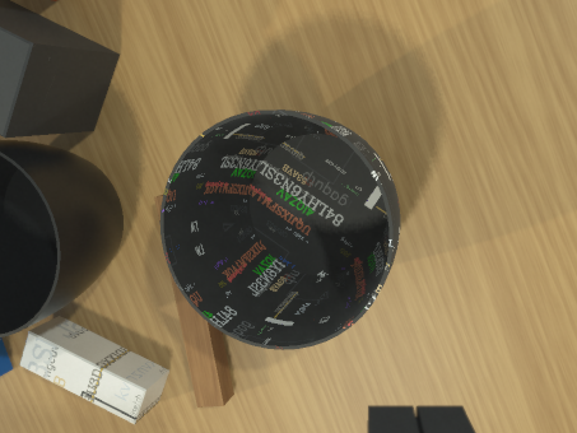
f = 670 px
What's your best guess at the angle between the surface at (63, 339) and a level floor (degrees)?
about 89°
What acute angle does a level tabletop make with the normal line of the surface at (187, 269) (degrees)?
about 2°
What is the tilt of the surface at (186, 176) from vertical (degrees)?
about 2°
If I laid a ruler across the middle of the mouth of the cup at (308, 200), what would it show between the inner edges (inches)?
about 3.3 inches
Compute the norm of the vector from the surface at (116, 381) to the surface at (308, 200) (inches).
about 4.9 inches
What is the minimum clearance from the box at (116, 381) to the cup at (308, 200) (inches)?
about 2.9 inches
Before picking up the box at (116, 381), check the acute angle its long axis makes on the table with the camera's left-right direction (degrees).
about 21°
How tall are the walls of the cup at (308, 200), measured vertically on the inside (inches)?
about 2.5 inches
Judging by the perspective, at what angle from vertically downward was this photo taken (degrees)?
about 19°
